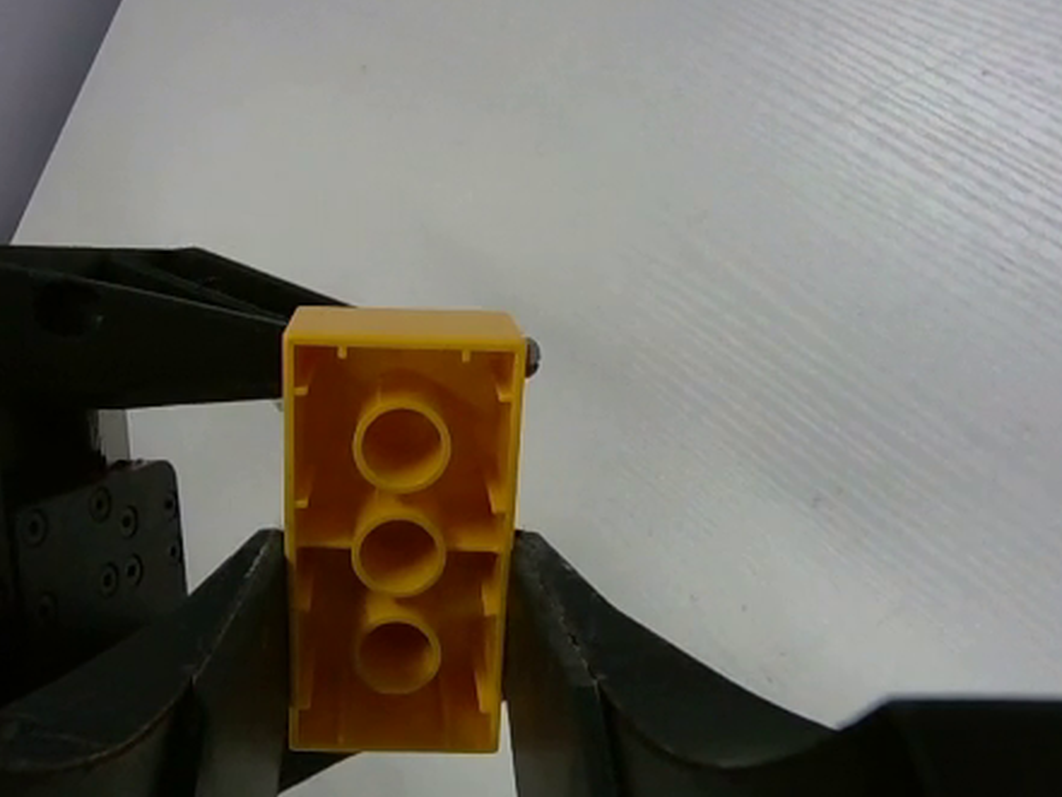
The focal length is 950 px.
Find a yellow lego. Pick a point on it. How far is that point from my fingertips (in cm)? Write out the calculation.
Where the fingertips would meet: pixel (396, 550), depth ≈ 14.9 cm
Yellow lego: pixel (400, 398), depth ≈ 12.5 cm
Forward = object depth - fingertip depth = 12.5 - 14.9 = -2.4 cm
Right of the fingertips ≈ 0.1 cm
Down from the fingertips ≈ -2.3 cm
Total distance = √(forward² + right² + down²) = √((-2.4)² + 0.1² + (-2.3)²) = 3.3 cm
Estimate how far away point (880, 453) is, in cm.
29.2
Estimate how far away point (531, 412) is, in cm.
37.2
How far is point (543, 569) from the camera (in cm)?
12.1
